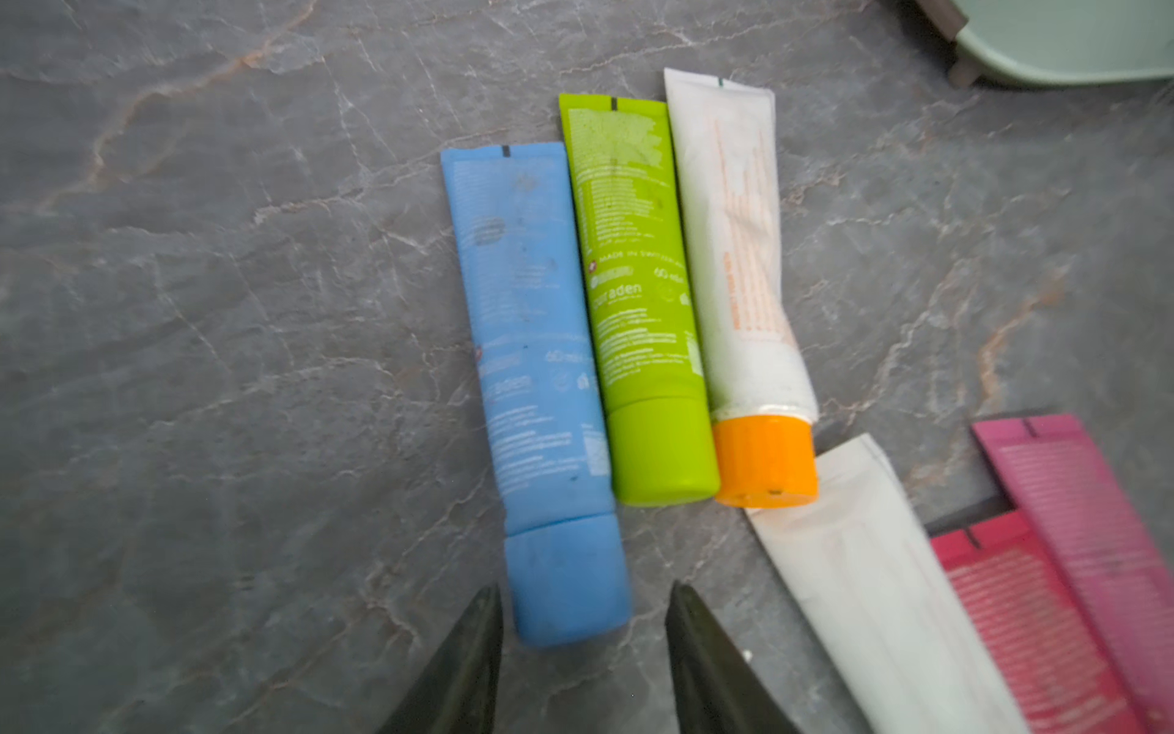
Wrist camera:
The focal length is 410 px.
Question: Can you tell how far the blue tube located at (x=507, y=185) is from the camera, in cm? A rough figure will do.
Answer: Roughly 14 centimetres.

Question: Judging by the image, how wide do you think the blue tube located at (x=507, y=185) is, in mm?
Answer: I'd estimate 32 millimetres.

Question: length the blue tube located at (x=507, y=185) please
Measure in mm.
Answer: I make the blue tube located at (x=507, y=185) about 146 millimetres.

